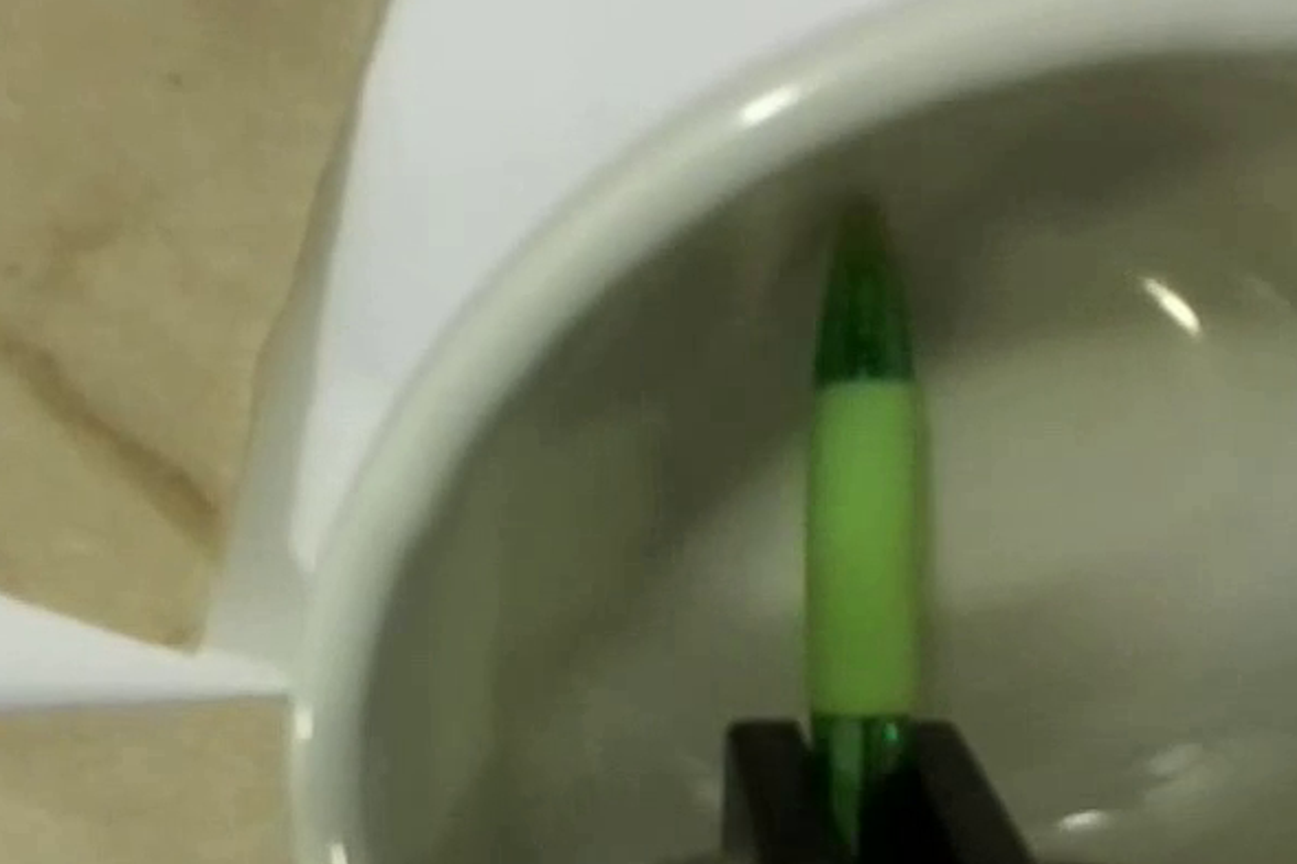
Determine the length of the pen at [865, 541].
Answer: around 6 centimeters
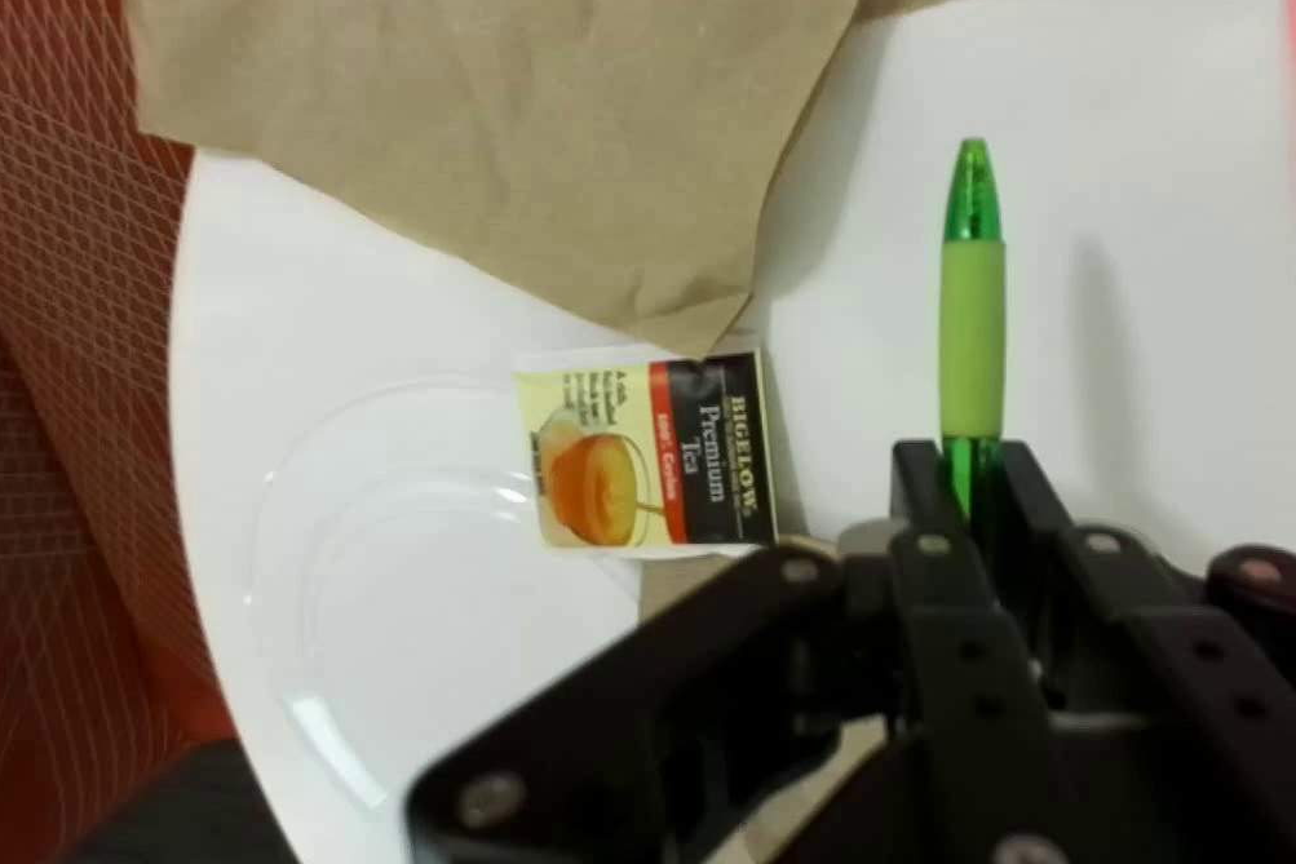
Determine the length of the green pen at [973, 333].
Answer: around 6 centimeters
